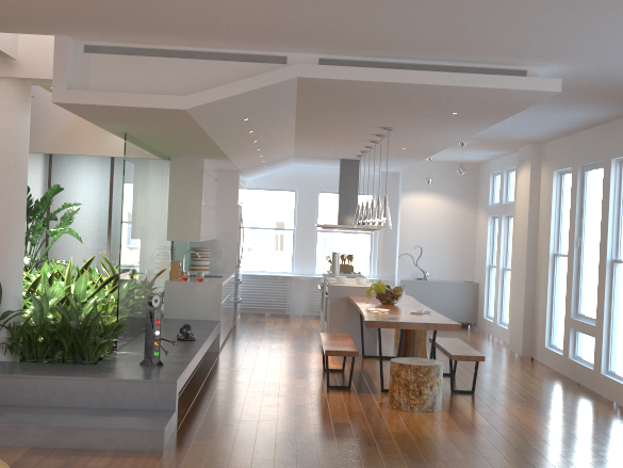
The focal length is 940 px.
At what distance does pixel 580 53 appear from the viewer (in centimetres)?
596

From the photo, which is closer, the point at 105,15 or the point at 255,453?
the point at 105,15

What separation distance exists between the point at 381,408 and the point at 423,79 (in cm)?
305

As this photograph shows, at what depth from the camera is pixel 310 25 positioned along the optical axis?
18.2 ft

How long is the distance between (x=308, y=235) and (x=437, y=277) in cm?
233

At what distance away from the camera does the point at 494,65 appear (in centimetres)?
651

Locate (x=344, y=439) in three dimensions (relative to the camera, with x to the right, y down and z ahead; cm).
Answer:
(24, 149, 682)

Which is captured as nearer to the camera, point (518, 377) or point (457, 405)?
point (457, 405)

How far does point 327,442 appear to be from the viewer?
6696mm

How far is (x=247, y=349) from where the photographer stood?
11.6 metres

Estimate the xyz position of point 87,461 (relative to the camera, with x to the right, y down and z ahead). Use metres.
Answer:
(-1.39, 1.42, 5.95)

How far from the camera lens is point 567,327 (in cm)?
1044

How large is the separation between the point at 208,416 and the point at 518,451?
2421 millimetres

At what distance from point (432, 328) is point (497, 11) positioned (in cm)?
411

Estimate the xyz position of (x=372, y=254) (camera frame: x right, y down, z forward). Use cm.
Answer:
(106, 35, 1640)

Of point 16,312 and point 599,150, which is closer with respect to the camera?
point 16,312

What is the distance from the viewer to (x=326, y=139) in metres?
10.7

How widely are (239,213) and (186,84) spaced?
24.2ft

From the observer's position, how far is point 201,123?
724 centimetres

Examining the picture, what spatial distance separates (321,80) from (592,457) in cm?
324

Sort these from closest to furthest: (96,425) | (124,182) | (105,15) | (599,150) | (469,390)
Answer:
(105,15) → (96,425) → (124,182) → (469,390) → (599,150)

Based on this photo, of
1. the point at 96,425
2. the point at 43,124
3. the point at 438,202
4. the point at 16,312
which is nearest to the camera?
the point at 96,425

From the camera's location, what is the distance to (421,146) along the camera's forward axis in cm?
1105
